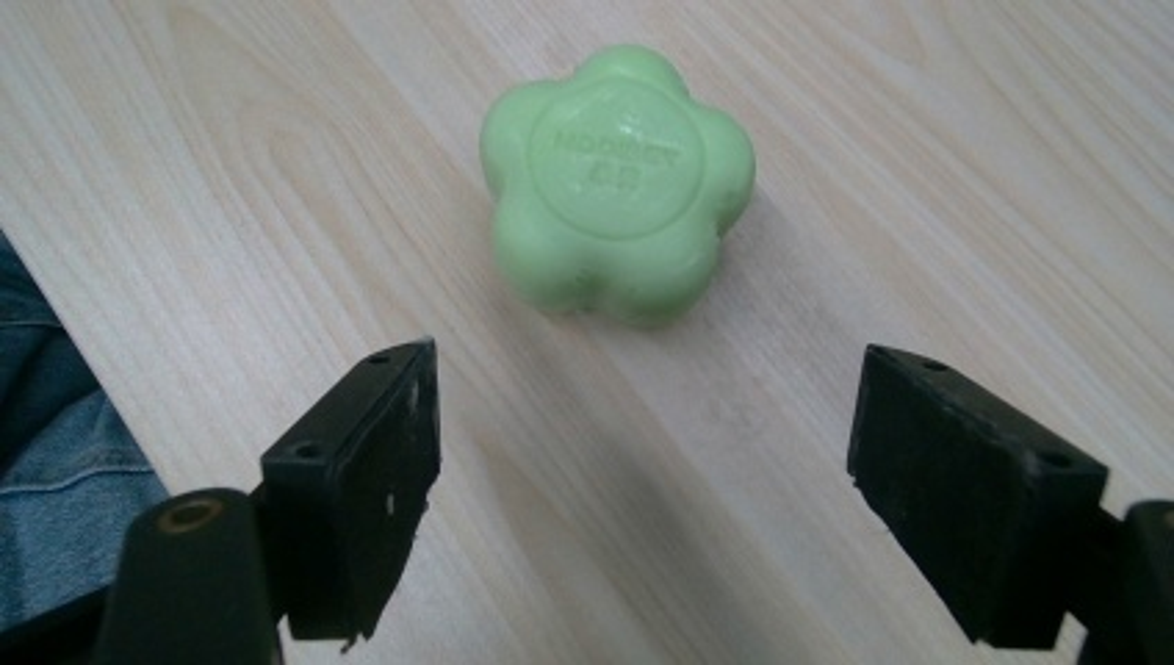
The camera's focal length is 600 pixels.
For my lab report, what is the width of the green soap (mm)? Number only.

60

